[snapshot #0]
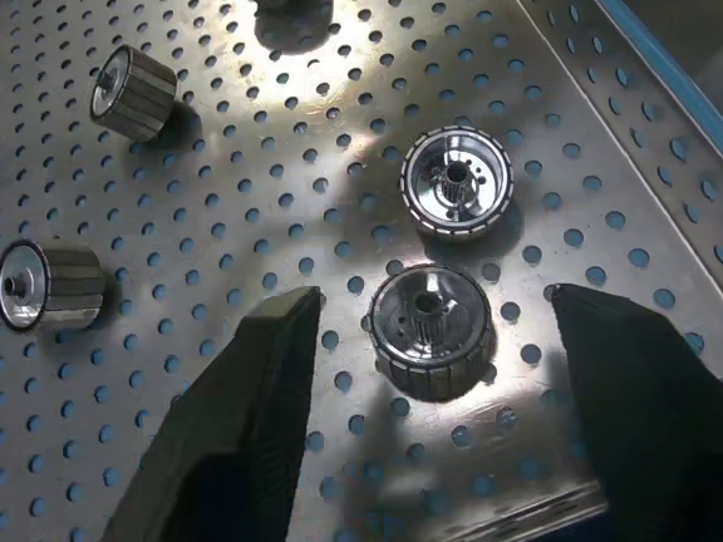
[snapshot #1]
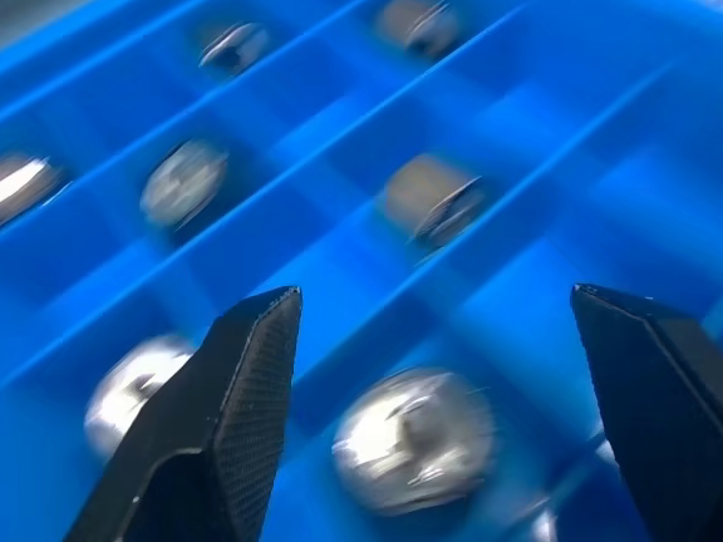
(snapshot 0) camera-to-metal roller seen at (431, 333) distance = 14.9 cm
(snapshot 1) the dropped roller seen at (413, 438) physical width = 4.0 cm
